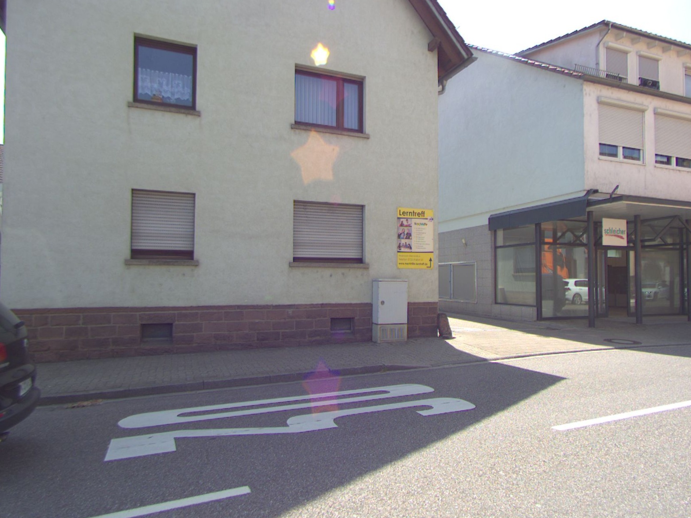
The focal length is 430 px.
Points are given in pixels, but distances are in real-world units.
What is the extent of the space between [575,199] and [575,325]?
11.4 feet

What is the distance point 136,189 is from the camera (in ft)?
27.6

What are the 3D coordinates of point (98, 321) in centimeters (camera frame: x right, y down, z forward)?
(-459, 111, 794)

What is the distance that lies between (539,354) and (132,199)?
843 cm

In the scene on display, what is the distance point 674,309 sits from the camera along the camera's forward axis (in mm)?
16765

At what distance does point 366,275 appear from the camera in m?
10.1

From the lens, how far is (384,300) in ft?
32.3

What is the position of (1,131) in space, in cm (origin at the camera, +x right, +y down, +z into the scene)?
(-600, -214, 745)

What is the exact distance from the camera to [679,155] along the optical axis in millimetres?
14472

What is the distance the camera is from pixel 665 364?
7329 mm

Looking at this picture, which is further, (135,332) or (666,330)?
(666,330)

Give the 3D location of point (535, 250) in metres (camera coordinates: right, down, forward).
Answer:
(6.26, -0.26, 14.45)

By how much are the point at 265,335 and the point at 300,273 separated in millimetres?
1483

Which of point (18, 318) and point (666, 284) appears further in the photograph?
point (666, 284)

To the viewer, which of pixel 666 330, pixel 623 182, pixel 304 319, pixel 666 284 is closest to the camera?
pixel 304 319

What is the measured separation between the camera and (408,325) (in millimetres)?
10439

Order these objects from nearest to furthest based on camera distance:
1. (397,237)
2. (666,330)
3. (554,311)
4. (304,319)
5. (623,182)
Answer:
(304,319)
(397,237)
(666,330)
(623,182)
(554,311)

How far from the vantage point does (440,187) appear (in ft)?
62.6

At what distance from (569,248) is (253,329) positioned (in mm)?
11333

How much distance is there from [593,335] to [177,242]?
33.0 ft

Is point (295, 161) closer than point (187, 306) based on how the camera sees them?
No

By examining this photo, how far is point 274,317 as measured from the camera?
919 centimetres

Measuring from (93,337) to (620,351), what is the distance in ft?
33.7
